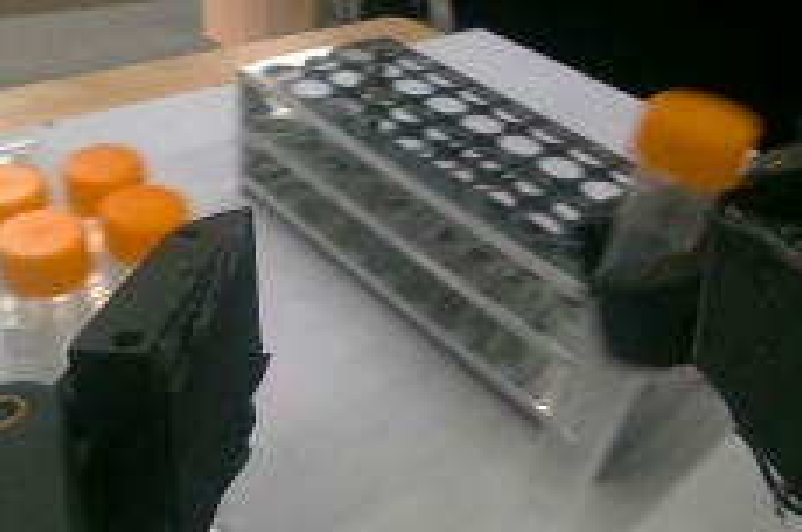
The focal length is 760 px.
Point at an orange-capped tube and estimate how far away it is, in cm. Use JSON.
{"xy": [141, 208], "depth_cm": 18.0}
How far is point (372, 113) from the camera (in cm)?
35.0
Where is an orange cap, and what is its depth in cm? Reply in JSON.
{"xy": [698, 134], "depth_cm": 13.3}
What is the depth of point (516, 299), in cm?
29.3
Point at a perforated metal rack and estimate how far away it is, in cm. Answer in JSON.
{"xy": [415, 173], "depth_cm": 30.9}
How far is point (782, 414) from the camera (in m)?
0.083
